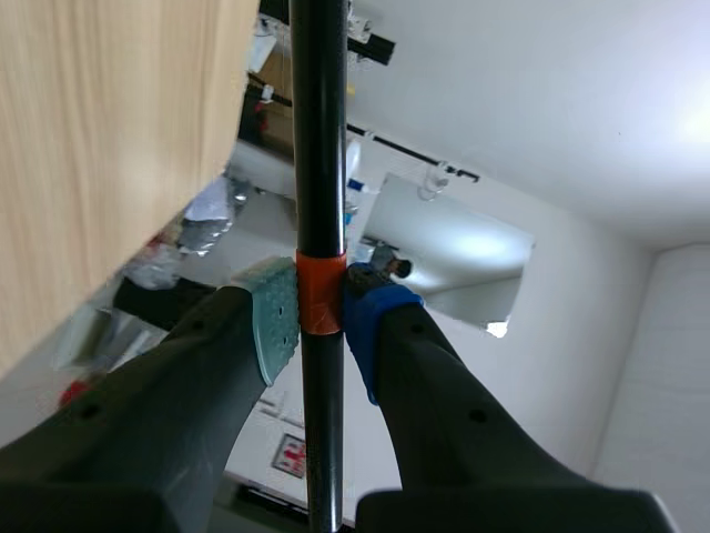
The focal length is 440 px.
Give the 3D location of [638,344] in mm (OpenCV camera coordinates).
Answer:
(1560, 455, 2421)

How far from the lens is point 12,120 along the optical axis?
0.19 meters

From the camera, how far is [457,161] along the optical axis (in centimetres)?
247.8

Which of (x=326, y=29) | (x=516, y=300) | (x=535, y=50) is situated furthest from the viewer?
(x=516, y=300)

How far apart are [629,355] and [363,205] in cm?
174.6

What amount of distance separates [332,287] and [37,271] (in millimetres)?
221

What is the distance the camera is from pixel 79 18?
20.5 cm

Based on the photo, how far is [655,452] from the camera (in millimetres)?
2044

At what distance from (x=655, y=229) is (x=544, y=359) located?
3.072ft

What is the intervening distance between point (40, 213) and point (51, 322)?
0.284ft

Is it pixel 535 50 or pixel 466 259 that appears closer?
pixel 535 50

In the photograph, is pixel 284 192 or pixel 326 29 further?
pixel 284 192

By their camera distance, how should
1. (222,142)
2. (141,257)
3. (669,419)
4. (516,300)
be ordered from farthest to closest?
(516,300)
(669,419)
(141,257)
(222,142)

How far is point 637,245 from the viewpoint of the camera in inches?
101.51

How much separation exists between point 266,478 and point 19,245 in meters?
2.19

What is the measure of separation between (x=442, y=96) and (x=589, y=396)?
183.9 cm

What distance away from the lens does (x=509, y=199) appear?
2.54 meters

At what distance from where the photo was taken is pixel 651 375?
2.24 meters

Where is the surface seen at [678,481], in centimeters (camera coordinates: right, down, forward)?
(139.0, 95.4, 188.0)

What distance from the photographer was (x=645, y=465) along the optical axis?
206.8 cm

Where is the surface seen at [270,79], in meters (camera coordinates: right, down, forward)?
(-0.432, -0.870, 2.032)

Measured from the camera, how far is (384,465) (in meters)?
2.27

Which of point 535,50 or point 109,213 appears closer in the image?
point 109,213
